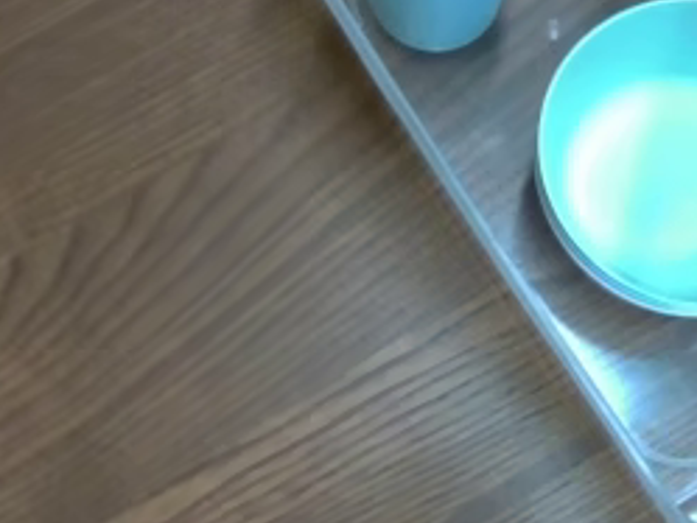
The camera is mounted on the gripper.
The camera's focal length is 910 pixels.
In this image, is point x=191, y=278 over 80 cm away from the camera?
nope

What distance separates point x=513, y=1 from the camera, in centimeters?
~41.4 cm

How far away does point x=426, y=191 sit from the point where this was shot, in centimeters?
~39.8 cm

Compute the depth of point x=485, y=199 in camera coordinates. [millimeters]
~393 mm

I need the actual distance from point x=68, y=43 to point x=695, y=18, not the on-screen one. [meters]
~0.278 m

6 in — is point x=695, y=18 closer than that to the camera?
nope

